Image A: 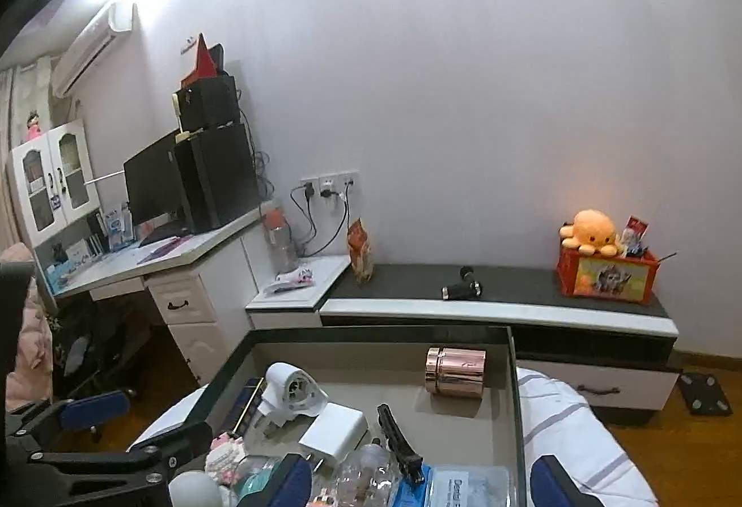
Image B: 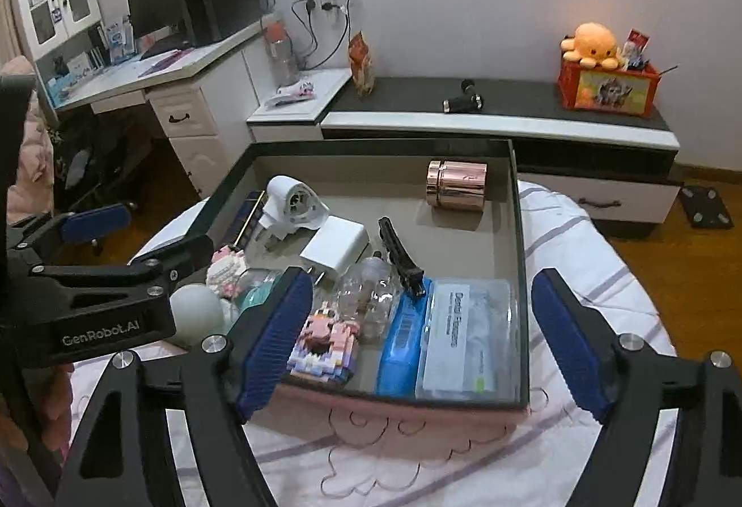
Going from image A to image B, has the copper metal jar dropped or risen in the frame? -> risen
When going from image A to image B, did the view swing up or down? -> down
